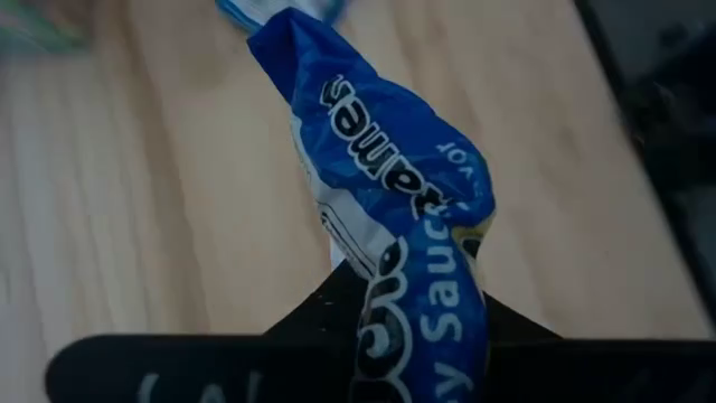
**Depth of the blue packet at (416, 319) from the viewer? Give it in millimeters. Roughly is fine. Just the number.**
55

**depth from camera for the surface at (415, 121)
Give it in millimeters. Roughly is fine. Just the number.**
80

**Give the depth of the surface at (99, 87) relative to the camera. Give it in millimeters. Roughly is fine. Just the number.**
358

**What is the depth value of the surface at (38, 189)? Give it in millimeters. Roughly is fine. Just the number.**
335

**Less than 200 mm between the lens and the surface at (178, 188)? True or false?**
false

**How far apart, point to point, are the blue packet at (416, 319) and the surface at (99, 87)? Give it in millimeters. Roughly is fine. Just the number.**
428

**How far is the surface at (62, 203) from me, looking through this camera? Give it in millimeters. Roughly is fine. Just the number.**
334

